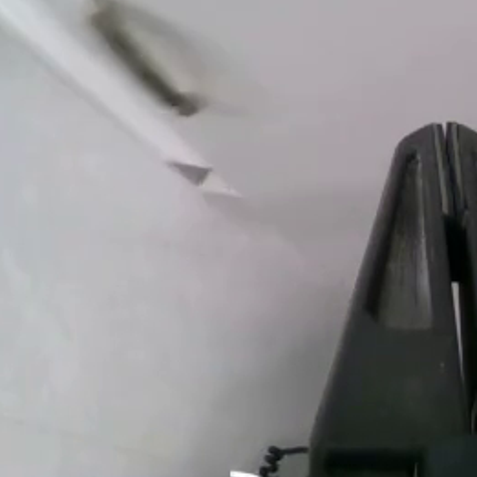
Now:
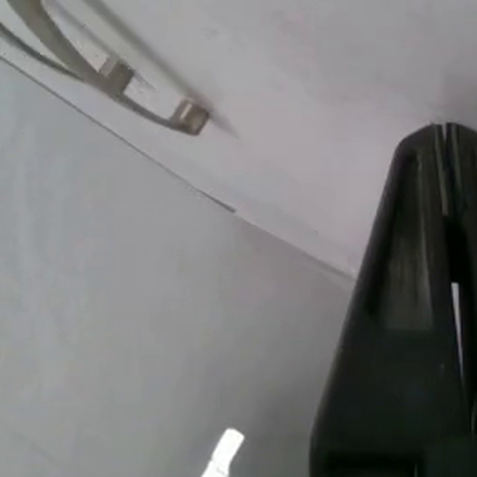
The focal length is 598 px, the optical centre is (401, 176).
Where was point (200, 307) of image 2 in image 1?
[187, 271]
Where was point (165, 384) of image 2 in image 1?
[171, 345]
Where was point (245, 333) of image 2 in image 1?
[232, 280]
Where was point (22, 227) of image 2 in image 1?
[7, 251]
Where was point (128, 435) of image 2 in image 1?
[148, 398]
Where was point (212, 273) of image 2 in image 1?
[191, 240]
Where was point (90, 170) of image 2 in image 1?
[60, 187]
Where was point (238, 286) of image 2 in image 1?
[216, 244]
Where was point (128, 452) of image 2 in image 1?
[151, 412]
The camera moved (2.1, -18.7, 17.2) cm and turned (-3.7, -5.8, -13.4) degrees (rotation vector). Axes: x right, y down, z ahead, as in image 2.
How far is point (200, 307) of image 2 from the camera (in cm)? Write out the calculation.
Match in image 1: (187, 271)
Lens distortion: small
Without the rotation = (187, 271) rotated by (3.7, 5.8, 13.4) degrees = (243, 187)
Shift in y = 187 - 307 = -120 px
Pixels from centre = 187 - 176 = 11 px
Depth = (focal length · move down - pixels from centre · move ahead) / shift = (598 · (-18.7) - 11 · 17.2) / (-120) = (-11182.6 - 189.2) / (-120) = -11371.8 / (-120) = 94.8 cm
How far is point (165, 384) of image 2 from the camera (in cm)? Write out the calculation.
Match in image 1: (171, 345)
Lens distortion: small
Without the rotation = (171, 345) rotated by (3.7, 5.8, 13.4) degrees = (214, 251)
Shift in y = 251 - 384 = -133 px
Pixels from centre = 251 - 176 = 75 px
Depth = (focal length · move down - pixels from centre · move ahead) / shift = (598 · (-18.7) - 75 · 17.2) / (-133) = (-11182.6 - 1290) / (-133) = -12472.6 / (-133) = 93.8 cm
